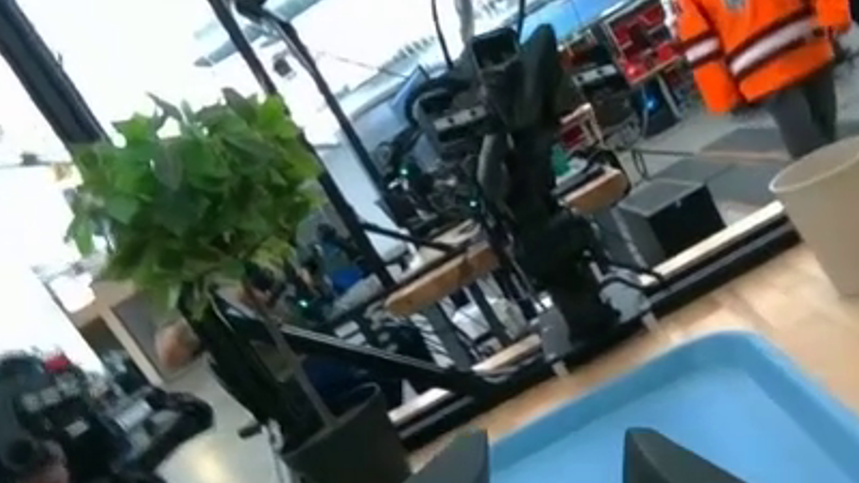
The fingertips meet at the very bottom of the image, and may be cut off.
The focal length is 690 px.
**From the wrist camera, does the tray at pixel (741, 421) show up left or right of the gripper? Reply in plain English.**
The tray at pixel (741, 421) lies to the gripper's right.

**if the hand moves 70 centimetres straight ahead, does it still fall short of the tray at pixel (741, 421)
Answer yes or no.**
no

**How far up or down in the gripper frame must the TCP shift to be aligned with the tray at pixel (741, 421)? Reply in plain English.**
The gripper's vertical error to the tray at pixel (741, 421), expressed in its own frame, is 17.1 centimetres down.

